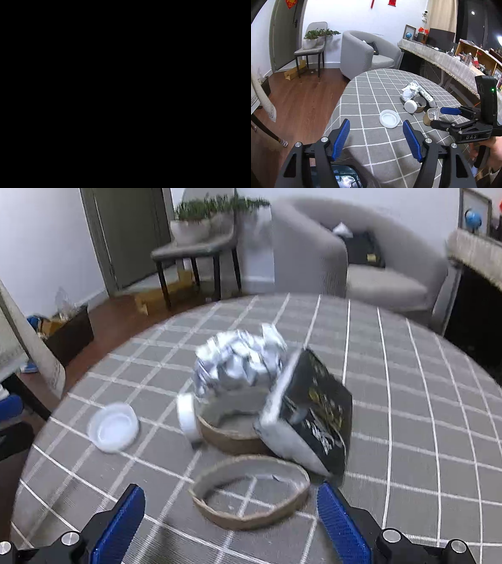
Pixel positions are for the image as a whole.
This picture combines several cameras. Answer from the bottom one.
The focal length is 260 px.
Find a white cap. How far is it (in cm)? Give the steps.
Pixel: (187, 414)
Edges: (183, 393), (192, 443)
Apparent size = √((192 − 183)² + (443 − 393)²) = 51 px
Physical size ≈ 3.1 cm
Depth = focal length × physical size ÷ apparent size = 260 × 3.1 ÷ 51 = 15.8 cm
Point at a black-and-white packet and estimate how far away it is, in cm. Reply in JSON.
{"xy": [309, 415], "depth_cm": 13.1}
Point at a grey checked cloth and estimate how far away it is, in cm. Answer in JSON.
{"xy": [420, 398], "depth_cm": 17.6}
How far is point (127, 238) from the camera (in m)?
1.858
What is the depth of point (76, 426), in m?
0.193
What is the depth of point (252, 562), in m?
0.116
